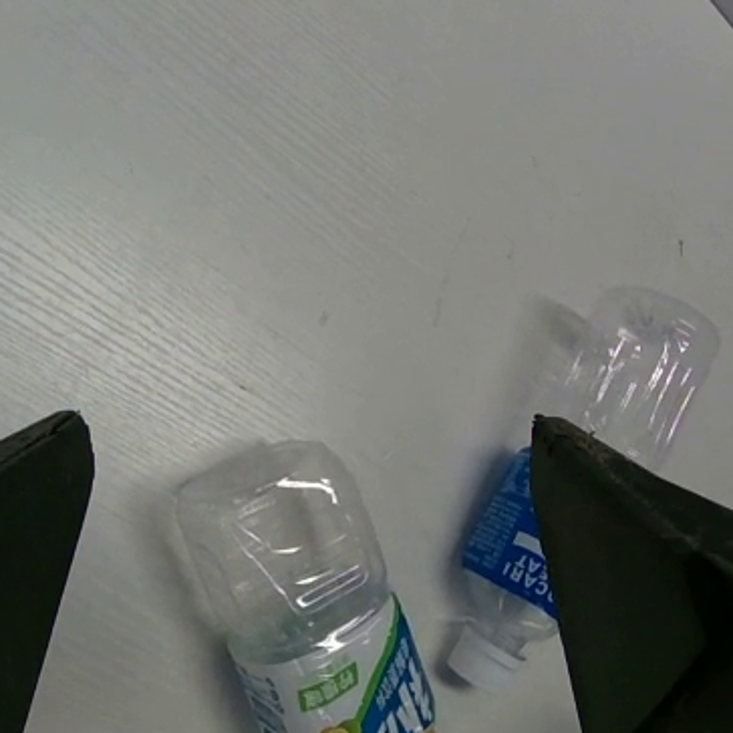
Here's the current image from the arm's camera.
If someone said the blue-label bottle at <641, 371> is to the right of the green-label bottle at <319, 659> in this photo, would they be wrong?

no

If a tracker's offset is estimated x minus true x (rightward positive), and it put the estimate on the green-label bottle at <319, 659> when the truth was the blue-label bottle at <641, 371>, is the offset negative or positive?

negative

